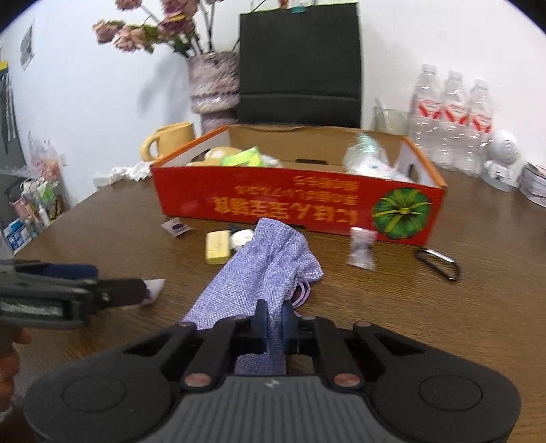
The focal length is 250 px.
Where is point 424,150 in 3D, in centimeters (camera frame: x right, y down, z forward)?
(33.0, -20.8, 45.9)

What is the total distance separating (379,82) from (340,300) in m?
0.512

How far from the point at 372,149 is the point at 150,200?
34.7 cm

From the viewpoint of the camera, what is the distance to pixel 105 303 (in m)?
0.119

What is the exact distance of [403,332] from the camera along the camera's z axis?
16.4 centimetres

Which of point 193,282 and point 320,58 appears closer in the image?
point 193,282

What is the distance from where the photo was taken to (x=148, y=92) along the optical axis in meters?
0.667

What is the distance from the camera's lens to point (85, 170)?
1056 mm

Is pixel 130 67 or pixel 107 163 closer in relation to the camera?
pixel 130 67

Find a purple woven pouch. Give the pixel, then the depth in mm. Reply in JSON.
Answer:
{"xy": [269, 262], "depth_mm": 164}

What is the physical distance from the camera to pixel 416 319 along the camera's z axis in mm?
171

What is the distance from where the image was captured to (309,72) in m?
0.402

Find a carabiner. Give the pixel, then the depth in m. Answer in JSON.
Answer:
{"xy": [438, 262], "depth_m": 0.218}

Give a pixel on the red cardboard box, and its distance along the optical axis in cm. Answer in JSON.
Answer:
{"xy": [293, 200], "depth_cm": 25.0}

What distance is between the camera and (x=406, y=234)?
0.235 m

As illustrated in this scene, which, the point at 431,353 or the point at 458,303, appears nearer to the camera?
the point at 431,353

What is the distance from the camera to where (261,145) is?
451mm

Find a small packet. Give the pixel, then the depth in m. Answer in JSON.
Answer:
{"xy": [362, 246], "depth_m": 0.233}

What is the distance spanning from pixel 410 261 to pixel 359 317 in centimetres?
9.1

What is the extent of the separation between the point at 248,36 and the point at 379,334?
1.850 ft

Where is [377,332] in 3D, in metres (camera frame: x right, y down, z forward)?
(0.036, 0.031, 0.080)
